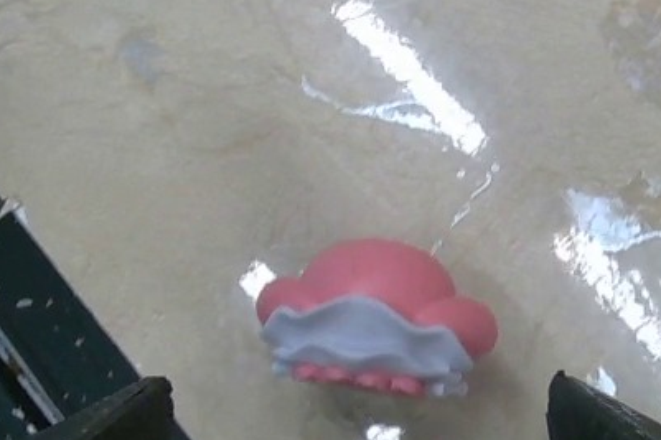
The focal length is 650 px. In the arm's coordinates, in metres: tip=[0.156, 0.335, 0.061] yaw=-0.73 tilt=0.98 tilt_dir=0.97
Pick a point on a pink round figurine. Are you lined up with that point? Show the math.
Pink round figurine: at (373, 318)
Where the gripper would land if lowered straight down: (356, 391)
Gap right in the picture ≈ 0.006 m
Gap up in the picture ≈ 0.016 m
Picture right, in the arm's axes = (cos(yaw), sin(yaw)) = (cos(-0.73), sin(-0.73)) = (0.745, -0.667)
Picture up, in the arm's axes = (-sin(yaw), cos(yaw)) = (0.667, 0.745)
Move = gap right * picture right + gap up * picture up = 0.006 * (0.745, -0.667) + 0.016 * (0.667, 0.745) = (0.015, 0.008) m
New position = tip + move = (0.156, 0.335) + (0.015, 0.008) = (0.171, 0.343) m
Distance to move = sqrt(0.015^2 + 0.008^2) = 0.017 m
Lined up (within 0.02 m)? 0.017 < 0.02, so yes
